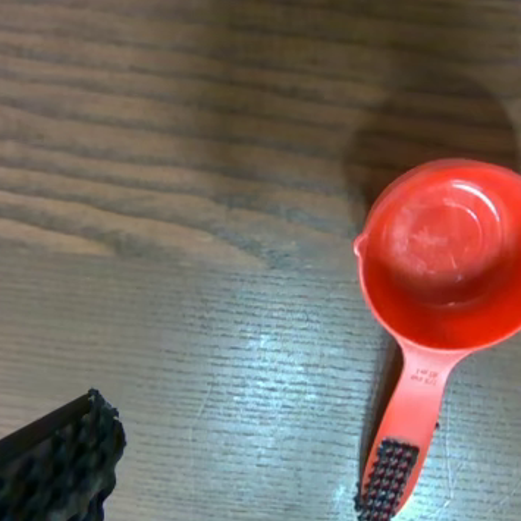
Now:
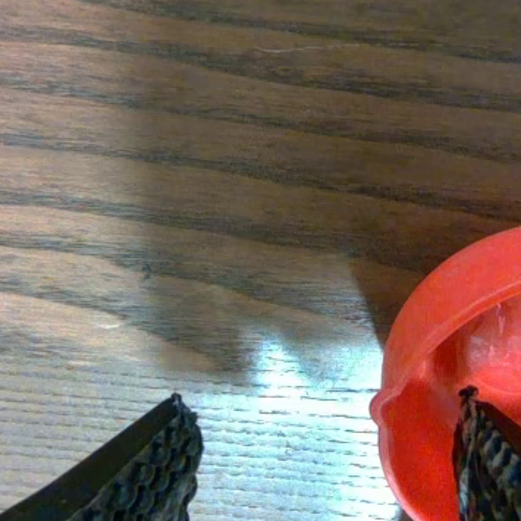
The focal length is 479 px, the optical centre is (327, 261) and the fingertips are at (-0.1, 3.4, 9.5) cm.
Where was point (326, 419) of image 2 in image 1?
[331, 300]
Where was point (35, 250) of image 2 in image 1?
[168, 193]
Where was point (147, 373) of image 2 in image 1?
[224, 270]
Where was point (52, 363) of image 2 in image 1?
[168, 264]
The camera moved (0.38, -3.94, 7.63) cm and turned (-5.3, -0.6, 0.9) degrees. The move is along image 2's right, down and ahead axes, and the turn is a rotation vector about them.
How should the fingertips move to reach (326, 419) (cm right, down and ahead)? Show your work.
In image 1: (331, 300)
Lens distortion: small
Corrected for the turn = (331, 300) rotated by (5.3, 0.6, -0.9) degrees = (336, 256)
Parallax in y = 256 − 419 = -163 px
Pixels from centre = 256 − 261 = -5 px
Depth = (focal length × move down − pixels from centre × move ahead) / parallax = (479 × (-3.94) − (-5) × 7.63) / (-163) = (-1887.26 − (-38.15)) / (-163) = -1849.11 / (-163) = 11.3 cm
Right of the camera = (x − centre x) × depth / focal length = (326 − 327) × 11.3 / 479 = 0.0 cm
Down from the camera = (y − centre y) × depth / focal length = (419 − 261) × 11.3 / 479 = 3.7 cm
From the fingertips = (right, down, depth) − fingertips = (0.0, 3.7, 11.3) − (-0.1, 3.4, 9.5) = (0.1, 0.3, 1.8) cm
Between the fingers? maybe
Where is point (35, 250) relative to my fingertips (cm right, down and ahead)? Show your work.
In image 1: (168, 193)
Lens distortion: small
Corrected for the turn = (168, 193) rotated by (5.3, 0.6, -0.9) degrees = (169, 150)
Parallax in x = 169 − 35 = 134 px
Pixels from centre = 169 − 327 = -158 px
Depth = (focal length × move right − pixels from centre × move ahead) / parallax = (479 × 0.38 − (-158) × 7.63) / 134 = (182.02 − (-1205.54)) / 134 = 1387.56 / 134 = 10.4 cm
Right of the camera = (x − centre x) × depth / focal length = (35 − 327) × 10.4 / 479 = -6.3 cm
Down from the camera = (y − centre y) × depth / focal length = (250 − 261) × 10.4 / 479 = -0.2 cm
From the fingertips = (right, down, depth) − fingertips = (-6.3, -0.2, 10.4) − (-0.1, 3.4, 9.5) = (-6.2, -3.6, 0.9) cm
Between the fingers? no
